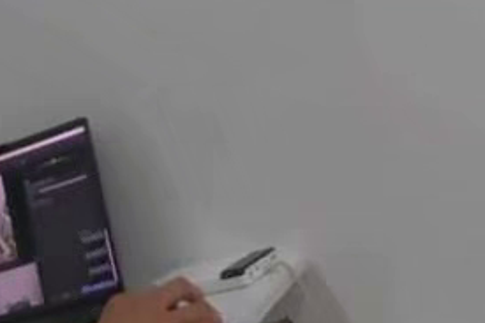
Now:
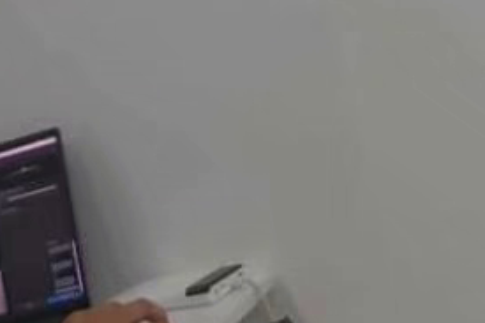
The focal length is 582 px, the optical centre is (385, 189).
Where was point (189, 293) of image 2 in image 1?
[224, 277]
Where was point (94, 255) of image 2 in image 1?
[127, 242]
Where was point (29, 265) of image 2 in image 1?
[63, 255]
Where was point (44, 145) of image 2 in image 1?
[73, 135]
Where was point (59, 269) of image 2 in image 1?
[92, 258]
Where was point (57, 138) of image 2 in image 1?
[85, 128]
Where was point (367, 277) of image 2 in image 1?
[401, 256]
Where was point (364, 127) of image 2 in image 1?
[393, 103]
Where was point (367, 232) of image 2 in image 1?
[400, 209]
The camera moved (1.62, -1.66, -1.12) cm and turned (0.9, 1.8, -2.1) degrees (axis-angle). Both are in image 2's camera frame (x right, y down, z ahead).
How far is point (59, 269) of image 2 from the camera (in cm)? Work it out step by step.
Match in image 1: (92, 258)
Lens distortion: small
With the camera's turn undone = (92, 258) rotated by (-0.9, -1.8, 2.1) degrees = (66, 257)
Disparity in y = 257 − 269 = -12 px
Pixels from centre = 257 − 189 = 68 px
Depth = (focal length × move down − pixels from centre × move ahead) / disparity = (582 × (-1.66) − 68 × (-1.12)) / (-12) = (-966.12 − (-76.16)) / (-12) = -889.96 / (-12) = 74.2 cm
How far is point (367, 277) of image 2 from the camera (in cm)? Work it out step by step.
Match in image 1: (401, 256)
Lens distortion: small
With the camera's turn undone = (401, 256) rotated by (-0.9, -1.8, 2.1) degrees = (380, 265)
Disparity in x = 380 − 367 = 13 px
Pixels from centre = 380 − 385 = -5 px
Depth = (focal length × move right − pixels from centre × move ahead) / disparity = (582 × 1.62 − (-5) × (-1.12)) / 13 = (942.84 − 5.6) / 13 = 937.24 / 13 = 72.1 cm
